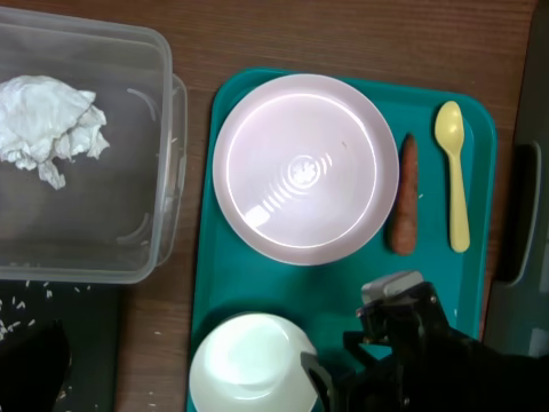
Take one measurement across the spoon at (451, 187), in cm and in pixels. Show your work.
True size ≈ 15.8 cm
Edges: (447, 102), (455, 251)
Apparent size = sqrt((455 - 447)^2 + (251 - 102)^2) = 149 px
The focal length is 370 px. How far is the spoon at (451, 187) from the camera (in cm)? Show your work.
Depth = focal length * true size / apparent size = 370 * 15.8 / 149 = 39.2 cm
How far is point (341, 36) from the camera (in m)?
0.388
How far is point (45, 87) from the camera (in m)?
0.309
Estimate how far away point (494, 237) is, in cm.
41.2
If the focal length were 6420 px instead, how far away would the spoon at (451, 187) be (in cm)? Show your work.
Depth = focal length * true size / apparent size = 6420 * 15.8 / 149 = 680.8 cm
